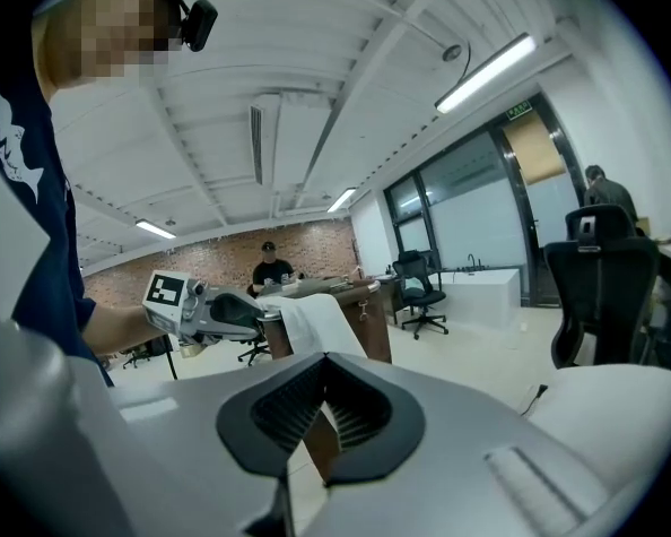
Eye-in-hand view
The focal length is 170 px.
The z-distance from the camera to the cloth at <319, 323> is 416 millimetres.
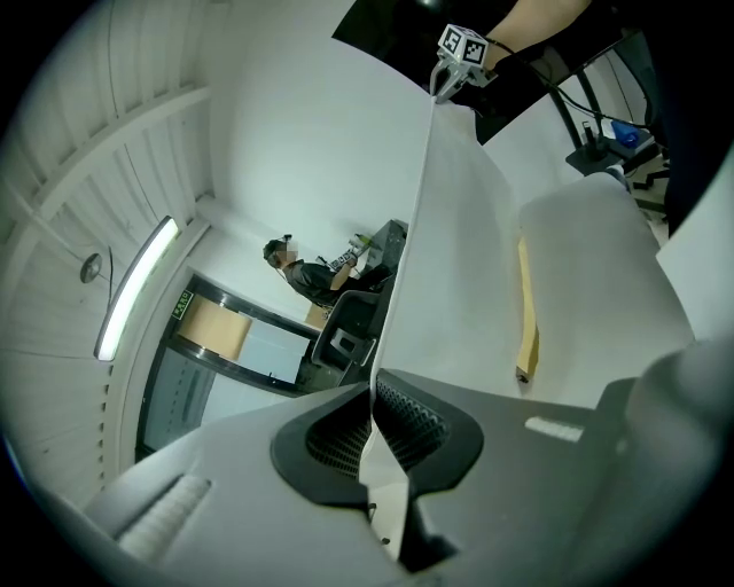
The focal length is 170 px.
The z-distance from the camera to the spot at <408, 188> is 1172 millimetres.
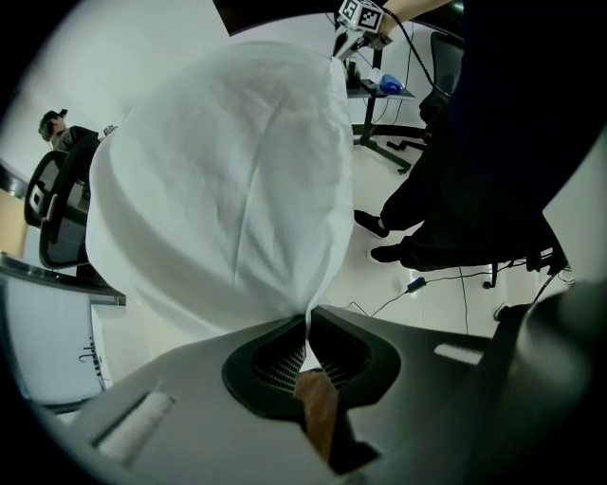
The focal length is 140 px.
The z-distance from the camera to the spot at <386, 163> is 1008 millimetres.
